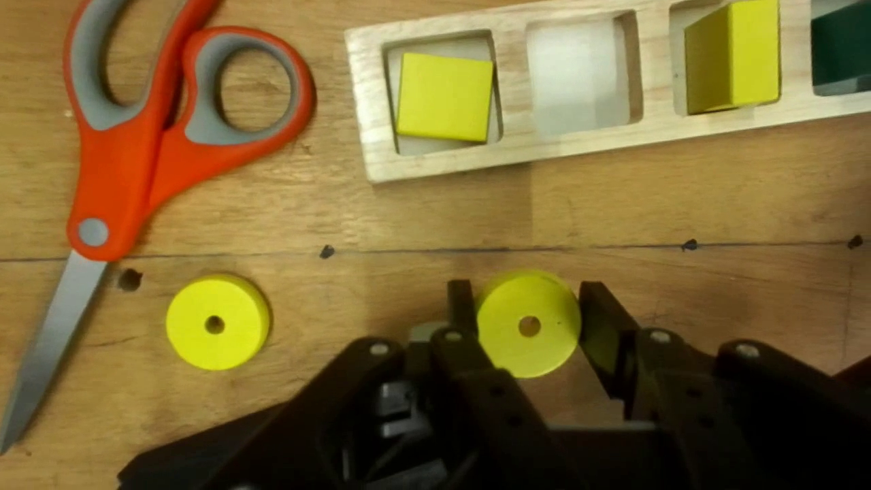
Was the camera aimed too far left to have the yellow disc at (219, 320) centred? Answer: no
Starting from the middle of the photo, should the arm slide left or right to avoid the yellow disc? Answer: right
